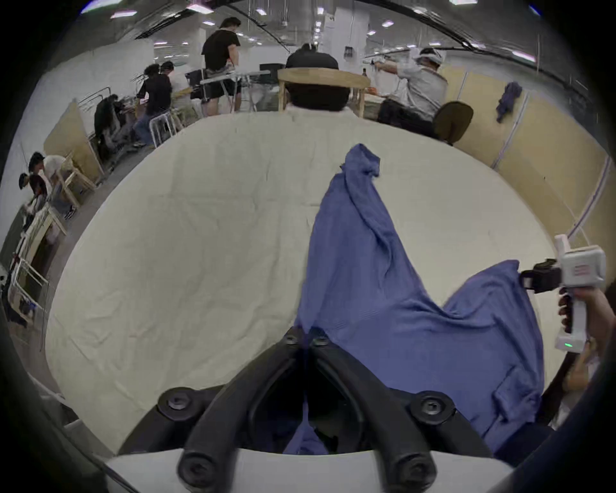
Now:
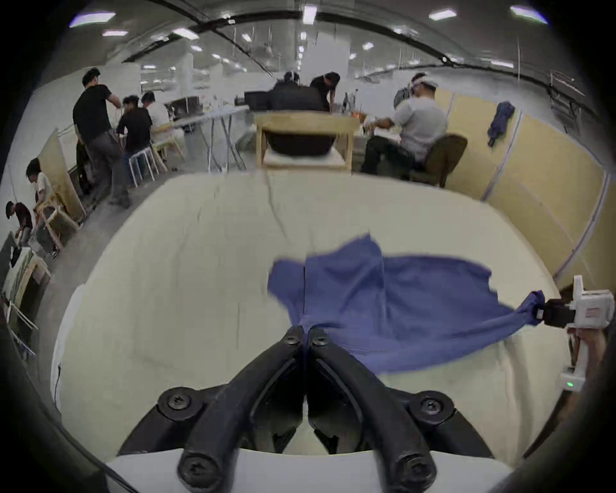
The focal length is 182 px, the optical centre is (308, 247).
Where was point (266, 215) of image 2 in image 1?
[292, 127]
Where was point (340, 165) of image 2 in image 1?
[353, 117]
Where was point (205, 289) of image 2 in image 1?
[246, 154]
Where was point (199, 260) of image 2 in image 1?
[241, 144]
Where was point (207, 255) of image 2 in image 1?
[247, 142]
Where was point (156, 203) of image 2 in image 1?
[195, 128]
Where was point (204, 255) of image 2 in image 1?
[245, 142]
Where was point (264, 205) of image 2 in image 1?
[290, 123]
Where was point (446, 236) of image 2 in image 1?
[440, 159]
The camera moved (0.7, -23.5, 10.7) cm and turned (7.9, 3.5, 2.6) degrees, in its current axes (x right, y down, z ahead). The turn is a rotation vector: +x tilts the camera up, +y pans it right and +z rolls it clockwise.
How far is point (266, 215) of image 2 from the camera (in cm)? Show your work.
Match in image 1: (292, 127)
Lens distortion: too large to triangulate
Estimated depth ≈ 45.6 cm
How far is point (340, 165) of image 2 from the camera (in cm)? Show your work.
Match in image 1: (353, 117)
Lens distortion: too large to triangulate
Estimated depth ≈ 93.9 cm
